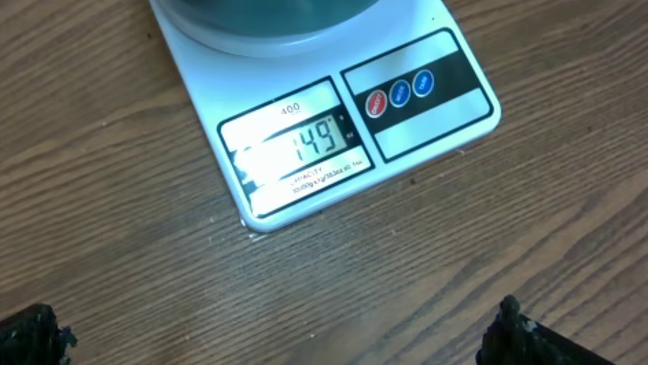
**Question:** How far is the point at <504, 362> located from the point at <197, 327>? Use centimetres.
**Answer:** 16.7

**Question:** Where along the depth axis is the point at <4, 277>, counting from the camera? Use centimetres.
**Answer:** 22.3

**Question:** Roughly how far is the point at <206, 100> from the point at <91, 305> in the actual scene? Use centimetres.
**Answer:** 12.4

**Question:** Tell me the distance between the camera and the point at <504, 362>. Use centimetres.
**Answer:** 9.8

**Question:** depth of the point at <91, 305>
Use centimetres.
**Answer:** 22.2

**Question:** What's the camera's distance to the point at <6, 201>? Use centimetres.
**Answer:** 23.3

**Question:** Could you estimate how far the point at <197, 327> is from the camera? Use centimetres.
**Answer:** 22.4

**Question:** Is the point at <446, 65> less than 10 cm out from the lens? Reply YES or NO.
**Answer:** NO.

